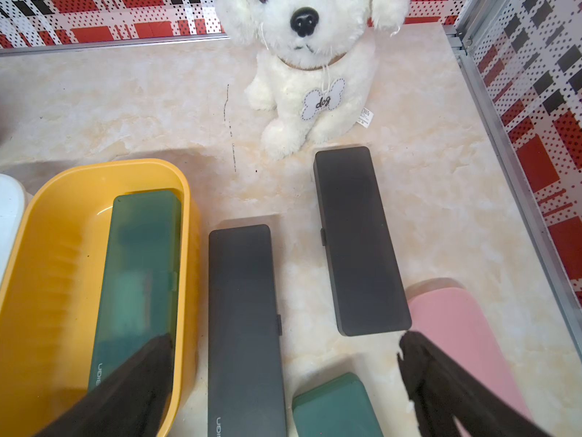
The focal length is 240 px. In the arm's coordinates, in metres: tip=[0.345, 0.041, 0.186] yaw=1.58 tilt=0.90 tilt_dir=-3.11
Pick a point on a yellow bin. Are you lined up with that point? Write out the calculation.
Yellow bin: pixel (32, 372)
Going straight down, the gripper lands at: (289, 344)
Gap right in the image ≈ -0.240 m
Gap up in the image ≈ -0.023 m
Image right, in the arm's axes = (cos(yaw), sin(yaw)) = (cos(1.58), sin(1.58)) = (-0.009, 1.000)
Image up, in the arm's axes = (-sin(yaw), cos(yaw)) = (-1.000, -0.009)
Move = gap right × image right + gap up × image up = -0.240 × (-0.009, 1.000) + (-0.023) × (-1.000, -0.009) = (0.025, -0.240) m
Target = tip + move = (0.345, 0.041) + (0.025, -0.240) = (0.370, -0.199) m
Distance to move = √(0.025² + (-0.240)²) = 0.241 m
Lined up (within 0.02 m)? 0.241 ≥ 0.02, so no
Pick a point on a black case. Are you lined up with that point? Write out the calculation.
Black case: pixel (372, 310)
Going straight down, the gripper lands at: (289, 344)
Gap right in the image ≈ 0.081 m
Gap up in the image ≈ 0.029 m
Image right, in the arm's axes = (cos(yaw), sin(yaw)) = (cos(1.58), sin(1.58)) = (-0.009, 1.000)
Image up, in the arm's axes = (-sin(yaw), cos(yaw)) = (-1.000, -0.009)
Move = gap right × image right + gap up × image up = 0.081 × (-0.009, 1.000) + 0.029 × (-1.000, -0.009) = (-0.030, 0.081) m
Target = tip + move = (0.345, 0.041) + (-0.030, 0.081) = (0.315, 0.122) m
Distance to move = √((-0.030)² + 0.081²) = 0.086 m
Lined up (within 0.02 m)? 0.086 ≥ 0.02, so no
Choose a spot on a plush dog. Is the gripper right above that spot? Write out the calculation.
Plush dog: pixel (316, 56)
Going straight down, the gripper lands at: (289, 344)
Gap right in the image ≈ 0.024 m
Gap up in the image ≈ 0.199 m
Image right, in the arm's axes = (cos(yaw), sin(yaw)) = (cos(1.58), sin(1.58)) = (-0.009, 1.000)
Image up, in the arm's axes = (-sin(yaw), cos(yaw)) = (-1.000, -0.009)
Move = gap right × image right + gap up × image up = 0.024 × (-0.009, 1.000) + 0.199 × (-1.000, -0.009) = (-0.199, 0.022) m
Target = tip + move = (0.345, 0.041) + (-0.199, 0.022) = (0.146, 0.063) m
Distance to move = √((-0.199)² + 0.022²) = 0.200 m
Lined up (within 0.02 m)? 0.200 ≥ 0.02, so no
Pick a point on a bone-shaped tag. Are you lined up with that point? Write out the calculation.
Bone-shaped tag: pixel (318, 102)
Going straight down, the gripper lands at: (289, 344)
Gap right in the image ≈ 0.032 m
Gap up in the image ≈ 0.214 m
Image right, in the arm's axes = (cos(yaw), sin(yaw)) = (cos(1.58), sin(1.58)) = (-0.009, 1.000)
Image up, in the arm's axes = (-sin(yaw), cos(yaw)) = (-1.000, -0.009)
Move = gap right × image right + gap up × image up = 0.032 × (-0.009, 1.000) + 0.214 × (-1.000, -0.009) = (-0.214, 0.030) m
Target = tip + move = (0.345, 0.041) + (-0.214, 0.030) = (0.131, 0.071) m
Distance to move = √((-0.214)² + 0.030²) = 0.216 m
Lined up (within 0.02 m)? 0.216 ≥ 0.02, so no
